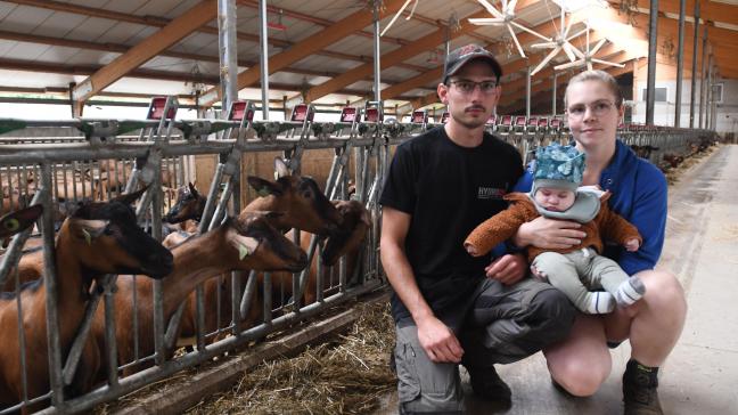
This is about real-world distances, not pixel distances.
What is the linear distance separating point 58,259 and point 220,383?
3.08 ft

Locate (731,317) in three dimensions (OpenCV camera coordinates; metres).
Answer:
(2.18, 0.66, 3.67)

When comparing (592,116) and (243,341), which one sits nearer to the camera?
(592,116)

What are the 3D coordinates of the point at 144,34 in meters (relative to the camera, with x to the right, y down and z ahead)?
(-5.23, -4.01, 14.23)

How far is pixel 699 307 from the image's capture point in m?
3.88

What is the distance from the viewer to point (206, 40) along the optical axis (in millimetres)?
15406

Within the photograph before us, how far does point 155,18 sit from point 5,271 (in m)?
12.7

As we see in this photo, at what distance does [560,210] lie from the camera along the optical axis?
7.29 ft

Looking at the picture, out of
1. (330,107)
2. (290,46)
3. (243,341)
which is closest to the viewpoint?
(243,341)

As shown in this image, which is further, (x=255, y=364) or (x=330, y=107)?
(x=330, y=107)

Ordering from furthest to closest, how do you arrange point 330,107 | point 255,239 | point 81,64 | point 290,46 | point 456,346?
point 330,107, point 290,46, point 81,64, point 255,239, point 456,346

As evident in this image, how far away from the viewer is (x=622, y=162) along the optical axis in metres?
2.49

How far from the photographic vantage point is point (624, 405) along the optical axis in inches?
100.0

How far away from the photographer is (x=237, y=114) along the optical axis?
3031mm

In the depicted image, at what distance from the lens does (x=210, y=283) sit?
3.26 metres

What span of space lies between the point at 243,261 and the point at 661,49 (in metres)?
32.4

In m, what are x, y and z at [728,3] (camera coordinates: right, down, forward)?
(11.72, -6.63, 19.94)

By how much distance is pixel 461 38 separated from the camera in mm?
22578

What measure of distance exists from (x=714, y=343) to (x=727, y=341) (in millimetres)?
88

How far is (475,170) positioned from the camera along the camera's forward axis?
2459 mm

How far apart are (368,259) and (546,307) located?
7.11 ft

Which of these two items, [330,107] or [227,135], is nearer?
[227,135]

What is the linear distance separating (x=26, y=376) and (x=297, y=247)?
115cm
